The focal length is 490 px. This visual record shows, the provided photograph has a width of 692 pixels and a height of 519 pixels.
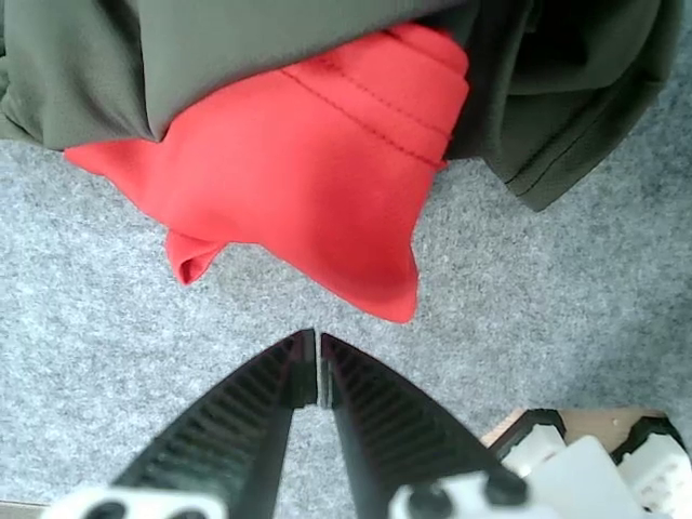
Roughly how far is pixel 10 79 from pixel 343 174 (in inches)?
4.38

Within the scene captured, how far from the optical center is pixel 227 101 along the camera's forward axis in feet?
0.401

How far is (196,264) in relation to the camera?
0.183 meters

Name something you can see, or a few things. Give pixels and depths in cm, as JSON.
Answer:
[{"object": "olive shirt", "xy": [216, 42], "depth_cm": 11.4}, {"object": "red shirt", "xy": [313, 161], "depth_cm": 11.7}]

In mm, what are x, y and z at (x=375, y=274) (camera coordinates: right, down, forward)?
(8, 3, 128)

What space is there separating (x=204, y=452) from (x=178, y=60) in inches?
3.64

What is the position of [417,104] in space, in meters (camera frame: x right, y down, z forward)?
(0.016, -0.033, 0.103)

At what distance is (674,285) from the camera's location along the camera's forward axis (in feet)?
0.684

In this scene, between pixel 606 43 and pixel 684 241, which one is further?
pixel 684 241

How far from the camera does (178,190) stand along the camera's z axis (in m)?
0.150

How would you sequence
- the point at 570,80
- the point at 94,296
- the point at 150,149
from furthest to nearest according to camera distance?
the point at 94,296
the point at 150,149
the point at 570,80

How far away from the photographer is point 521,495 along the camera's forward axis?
0.074 meters

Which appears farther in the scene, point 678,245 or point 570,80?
point 678,245

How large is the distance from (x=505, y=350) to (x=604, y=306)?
0.046 meters

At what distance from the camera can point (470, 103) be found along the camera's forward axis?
115mm

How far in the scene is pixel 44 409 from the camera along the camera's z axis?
0.788 ft

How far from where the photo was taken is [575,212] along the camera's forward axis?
0.198 m

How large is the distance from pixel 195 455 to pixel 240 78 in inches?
3.31
